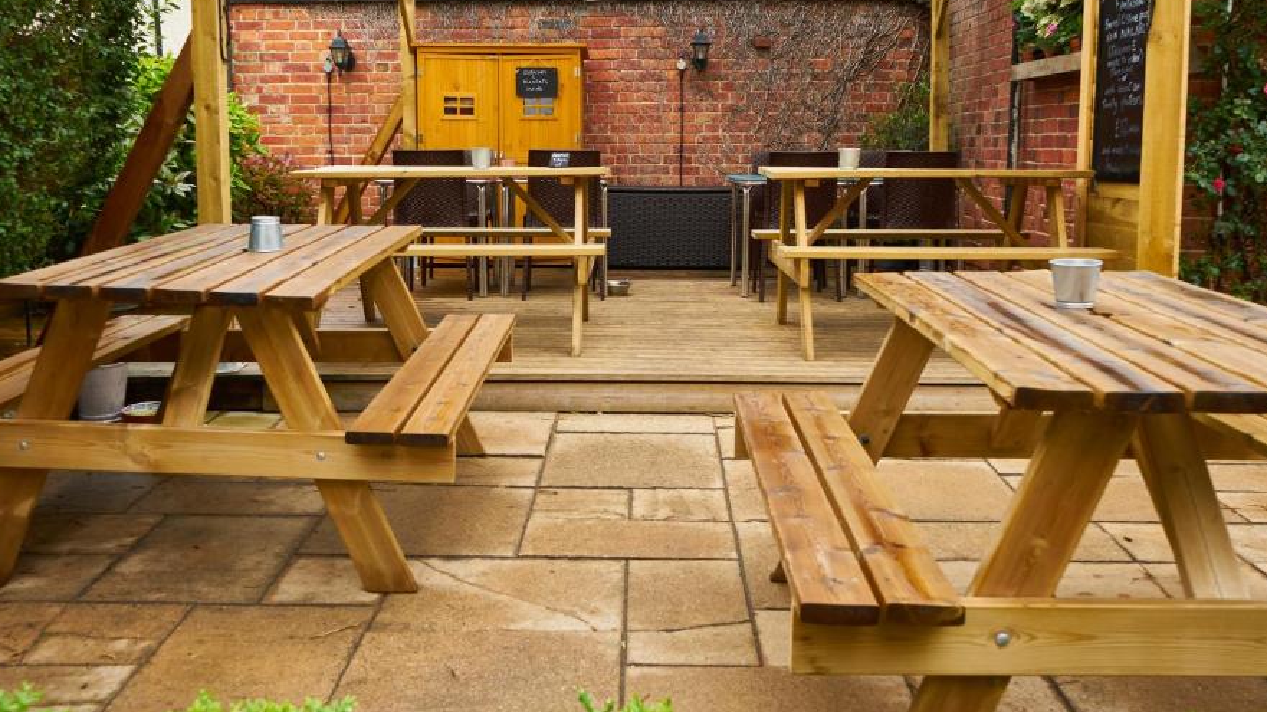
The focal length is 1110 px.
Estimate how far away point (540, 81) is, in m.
7.723
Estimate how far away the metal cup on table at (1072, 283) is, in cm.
230.3
